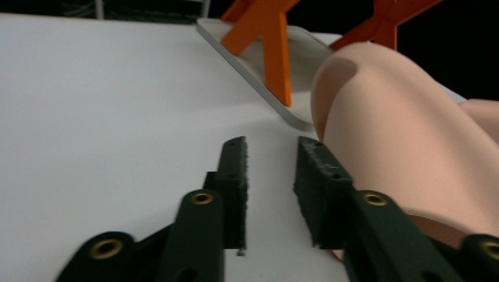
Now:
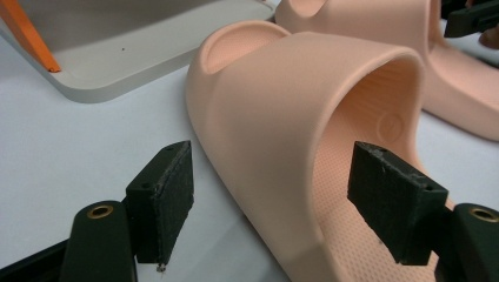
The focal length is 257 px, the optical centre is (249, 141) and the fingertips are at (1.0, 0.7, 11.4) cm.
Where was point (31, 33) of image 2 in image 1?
[288, 82]
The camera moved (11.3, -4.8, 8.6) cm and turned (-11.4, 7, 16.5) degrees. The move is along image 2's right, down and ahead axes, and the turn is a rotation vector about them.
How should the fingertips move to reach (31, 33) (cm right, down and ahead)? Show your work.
Same point in image 1: (288, 82)
Lens distortion: small
Without the rotation = (288, 82) rotated by (11.4, -7, -16.5) degrees = (231, 21)
Parallax in x = 231 - 31 = 200 px
Pixels from centre = 231 - 249 = -18 px
Depth = (focal length · move right - pixels from centre · move ahead) / parallax = (257 · 11.3 - (-18) · 8.6) / 200 = (2904.1 - (-154.8)) / 200 = 3058.9 / 200 = 15.3 cm
Right of the camera ≈ -13.2 cm
Down from the camera ≈ -6.5 cm
From the fingertips = (right, down, depth) - fingertips = (-13.2, -6.5, 15.3) - (1.0, 0.7, 11.4) = (-14.2, -7.2, 3.9) cm
Between the fingers? no
